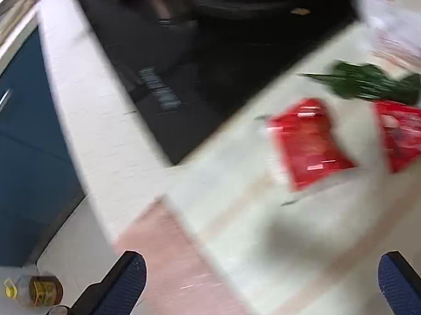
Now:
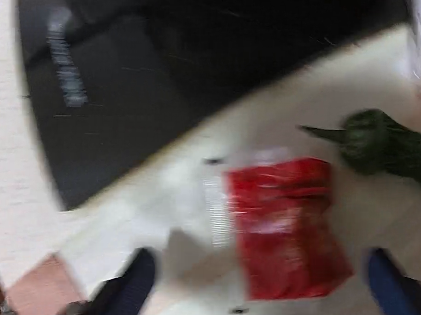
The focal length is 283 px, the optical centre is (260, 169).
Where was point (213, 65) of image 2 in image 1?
[250, 70]
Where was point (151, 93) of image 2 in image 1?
[218, 91]
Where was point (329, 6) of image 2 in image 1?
[310, 21]
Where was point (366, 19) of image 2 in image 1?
[334, 21]
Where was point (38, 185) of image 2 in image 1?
[148, 159]
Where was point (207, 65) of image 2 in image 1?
[247, 70]
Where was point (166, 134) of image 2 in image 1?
[230, 110]
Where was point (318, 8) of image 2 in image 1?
[304, 24]
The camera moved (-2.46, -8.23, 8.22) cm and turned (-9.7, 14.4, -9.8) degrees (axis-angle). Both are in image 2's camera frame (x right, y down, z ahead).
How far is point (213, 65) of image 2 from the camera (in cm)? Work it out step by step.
Match in image 1: (250, 70)
Lens distortion: too large to triangulate
Depth ≈ 14.1 cm
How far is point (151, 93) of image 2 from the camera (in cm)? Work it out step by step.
Match in image 1: (218, 91)
Lens distortion: too large to triangulate
Depth ≈ 13.9 cm
